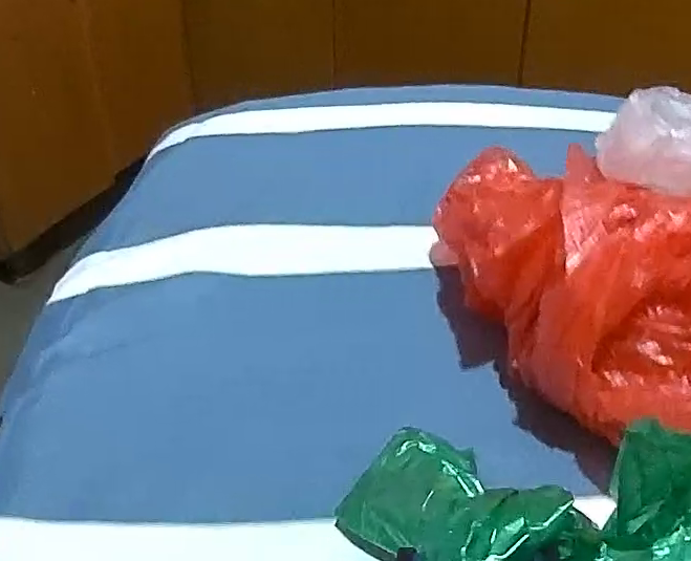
If you stretched a string from the spot at (531, 55) straight to the spot at (584, 218), how long would it be? 102.5 centimeters
Depth of the spot at (531, 55) from the viewer? 106.5 centimeters
If I drew a straight line from the spot at (122, 465) to the spot at (521, 231), how long would it be? 12.7 centimeters
Work out how far the spot at (584, 218) is from the camera's viewpoint. 15.1 centimeters
